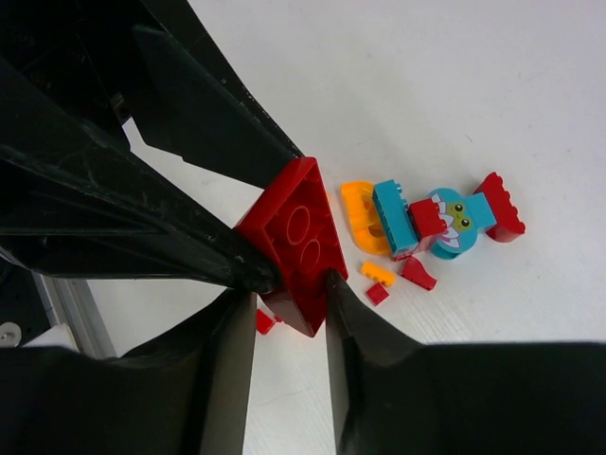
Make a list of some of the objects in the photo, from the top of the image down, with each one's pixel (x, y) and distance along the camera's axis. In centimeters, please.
1. blue toy brick: [391, 209]; 33.0 cm
2. blue toy brick: [465, 217]; 33.7 cm
3. orange plastic toy piece: [368, 234]; 36.4 cm
4. orange plastic toy piece: [368, 269]; 35.0 cm

